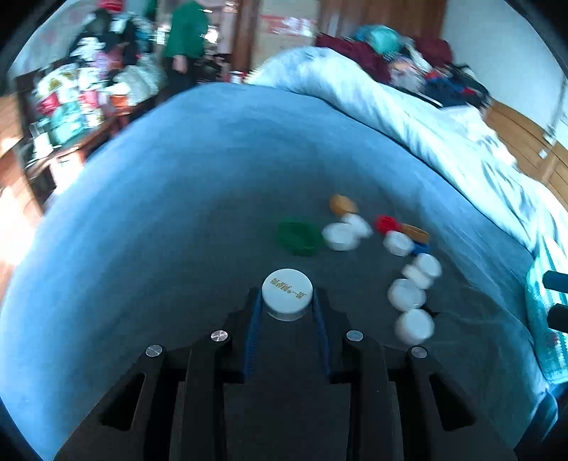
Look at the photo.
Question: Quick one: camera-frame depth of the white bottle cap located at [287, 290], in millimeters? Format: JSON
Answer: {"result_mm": 118}

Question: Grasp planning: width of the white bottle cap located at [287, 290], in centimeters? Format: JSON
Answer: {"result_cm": 3}

